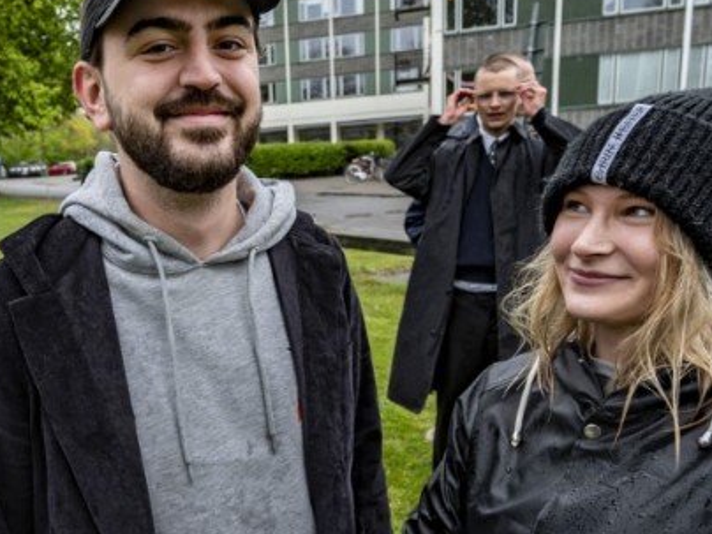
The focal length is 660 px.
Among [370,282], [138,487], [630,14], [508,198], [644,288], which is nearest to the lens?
[138,487]

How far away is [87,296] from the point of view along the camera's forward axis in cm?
129

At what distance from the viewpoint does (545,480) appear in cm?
156

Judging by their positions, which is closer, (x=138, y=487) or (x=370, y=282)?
(x=138, y=487)

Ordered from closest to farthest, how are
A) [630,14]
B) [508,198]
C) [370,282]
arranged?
1. [508,198]
2. [370,282]
3. [630,14]

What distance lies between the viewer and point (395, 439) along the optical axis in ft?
16.1

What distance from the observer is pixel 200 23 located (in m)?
1.37

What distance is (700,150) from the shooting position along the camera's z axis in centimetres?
155

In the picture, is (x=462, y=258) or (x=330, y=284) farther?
(x=462, y=258)

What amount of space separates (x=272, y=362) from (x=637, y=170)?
2.81ft

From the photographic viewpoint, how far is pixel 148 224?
1408mm

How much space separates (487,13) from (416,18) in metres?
13.6

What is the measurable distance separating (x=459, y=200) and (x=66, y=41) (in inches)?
1039

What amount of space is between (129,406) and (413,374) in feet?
8.59

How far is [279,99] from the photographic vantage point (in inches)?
1795

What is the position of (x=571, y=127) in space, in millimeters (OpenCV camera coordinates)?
(1055, -733, 3858)

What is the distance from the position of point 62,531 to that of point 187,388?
1.24 feet

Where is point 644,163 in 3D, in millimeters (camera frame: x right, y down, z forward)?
(561, -216, 1561)

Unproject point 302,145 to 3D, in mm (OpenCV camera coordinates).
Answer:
(-2848, -5782, 31743)

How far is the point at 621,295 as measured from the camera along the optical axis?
159cm

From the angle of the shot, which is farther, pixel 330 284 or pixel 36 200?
pixel 36 200

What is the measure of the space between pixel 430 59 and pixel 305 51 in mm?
20348

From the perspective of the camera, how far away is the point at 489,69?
3.77 meters
